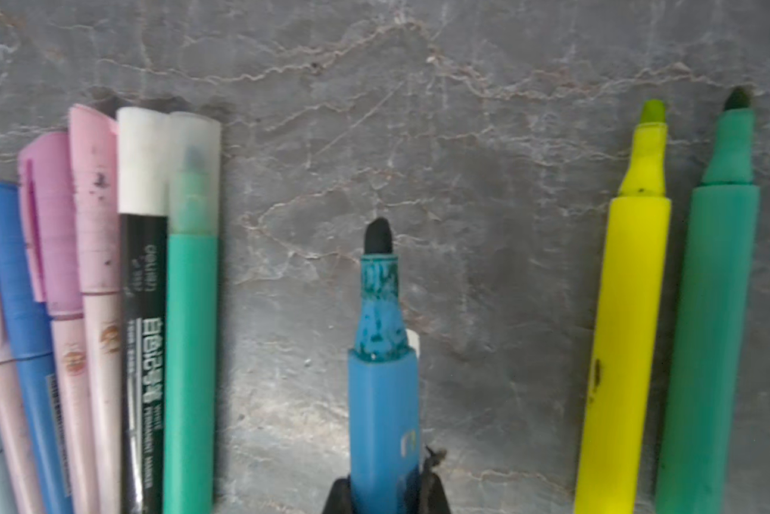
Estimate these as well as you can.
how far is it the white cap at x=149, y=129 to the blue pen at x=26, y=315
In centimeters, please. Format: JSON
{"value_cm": 7.6}
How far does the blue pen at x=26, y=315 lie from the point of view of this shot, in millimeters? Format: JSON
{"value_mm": 140}
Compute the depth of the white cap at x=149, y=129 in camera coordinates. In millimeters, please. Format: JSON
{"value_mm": 127}
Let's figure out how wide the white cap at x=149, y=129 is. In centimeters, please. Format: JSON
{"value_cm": 1.9}
